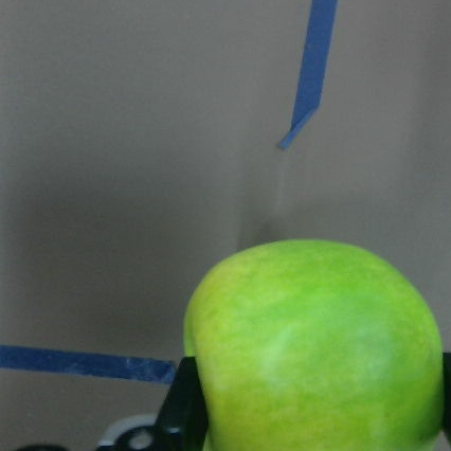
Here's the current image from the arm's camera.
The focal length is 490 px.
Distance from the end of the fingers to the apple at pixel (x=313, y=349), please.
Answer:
Around 2.5 cm, I'd say.
